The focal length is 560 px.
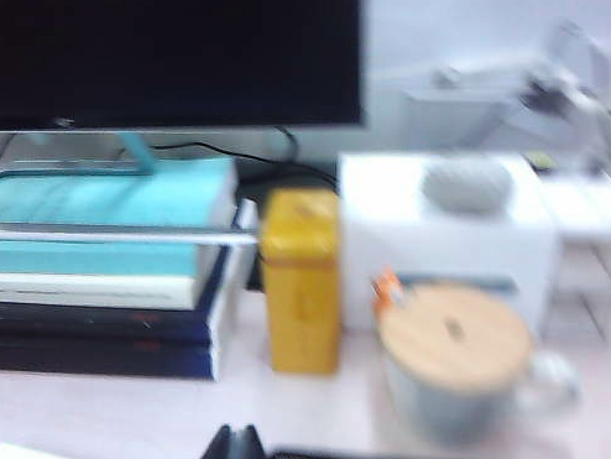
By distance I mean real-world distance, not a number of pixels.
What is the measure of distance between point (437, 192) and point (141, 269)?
10.08 inches

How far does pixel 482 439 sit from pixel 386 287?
128 millimetres

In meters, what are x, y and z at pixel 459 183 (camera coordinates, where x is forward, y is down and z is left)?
(0.444, -0.036, -0.121)

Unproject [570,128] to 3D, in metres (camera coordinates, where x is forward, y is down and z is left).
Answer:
(0.569, -0.101, -0.264)

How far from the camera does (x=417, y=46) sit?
1.917 ft

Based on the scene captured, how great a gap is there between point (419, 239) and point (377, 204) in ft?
0.157

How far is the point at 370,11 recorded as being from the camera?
1.871 ft

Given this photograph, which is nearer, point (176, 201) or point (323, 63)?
point (323, 63)

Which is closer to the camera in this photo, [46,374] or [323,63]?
[323,63]

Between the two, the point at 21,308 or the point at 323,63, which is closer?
the point at 323,63

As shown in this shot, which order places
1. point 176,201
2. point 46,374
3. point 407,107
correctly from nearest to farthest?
1. point 46,374
2. point 176,201
3. point 407,107

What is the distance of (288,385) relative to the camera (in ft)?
1.546

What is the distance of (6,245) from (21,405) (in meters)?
0.135

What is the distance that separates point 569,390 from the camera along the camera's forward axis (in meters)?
0.391

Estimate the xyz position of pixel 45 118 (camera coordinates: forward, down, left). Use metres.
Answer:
(0.485, -0.097, 0.227)

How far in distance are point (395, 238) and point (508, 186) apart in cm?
9.6

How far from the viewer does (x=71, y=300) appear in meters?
0.485

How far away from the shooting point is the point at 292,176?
0.660 m

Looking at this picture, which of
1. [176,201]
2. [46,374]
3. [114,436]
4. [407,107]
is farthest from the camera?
[407,107]

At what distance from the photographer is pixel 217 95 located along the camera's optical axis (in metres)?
0.463

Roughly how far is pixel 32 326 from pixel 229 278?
0.561 feet

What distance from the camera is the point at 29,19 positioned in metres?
0.444

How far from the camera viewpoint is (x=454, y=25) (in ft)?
1.878
